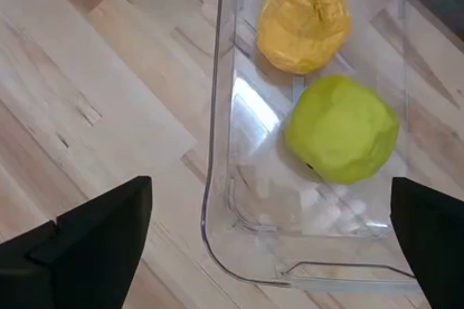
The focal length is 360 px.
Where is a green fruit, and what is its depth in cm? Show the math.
Pixel: (342, 130)
Edge pixels: (301, 95), (383, 165)
Size in the image = sqrt((383 - 301)^2 + (165 - 95)^2) = 108 px
Real size: about 7.1 cm
Depth = focal length * real size / size in the image = 360 * 7.1 / 108 = 23.7 cm
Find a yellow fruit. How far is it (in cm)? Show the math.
Pixel: (302, 21)
Edge pixels: (264, 6), (341, 44)
Size in the image = sqrt((341 - 264)^2 + (44 - 6)^2) = 86 px
Real size: about 6.3 cm
Depth = focal length * real size / size in the image = 360 * 6.3 / 86 = 26.4 cm
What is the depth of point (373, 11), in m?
0.318
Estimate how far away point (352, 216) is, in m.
0.293
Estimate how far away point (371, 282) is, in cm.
28.6
